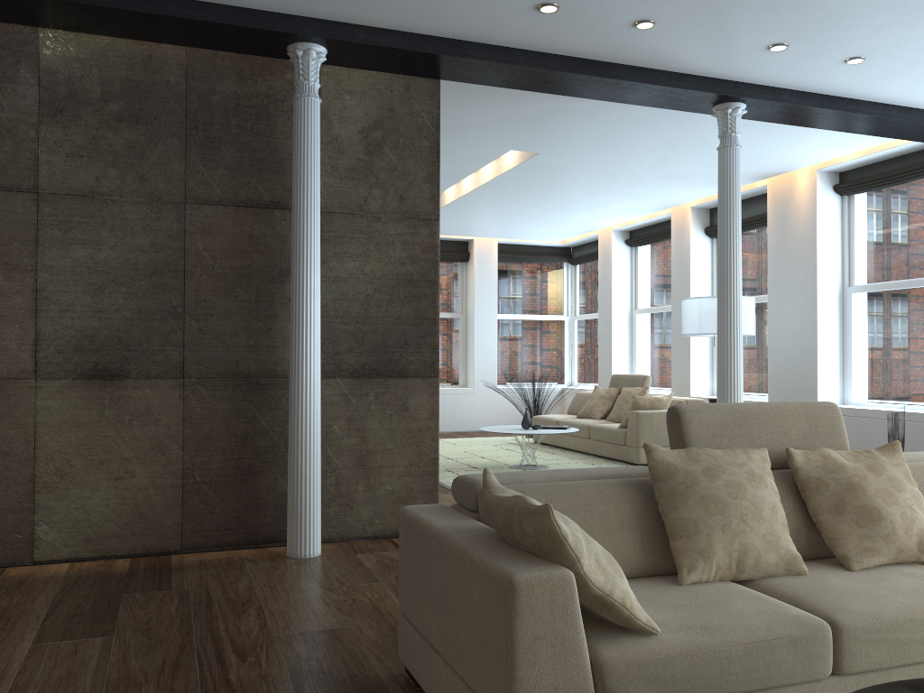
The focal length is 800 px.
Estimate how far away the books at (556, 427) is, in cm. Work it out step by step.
Edges: (540, 427), (568, 427)
Physical span ≈ 29.6 cm
Span in pixels = 568 - 540 = 28 px
Distance from the camera = focal length * physical span / span in pixels = 800 * 29.6 / 28 = 845.7 cm
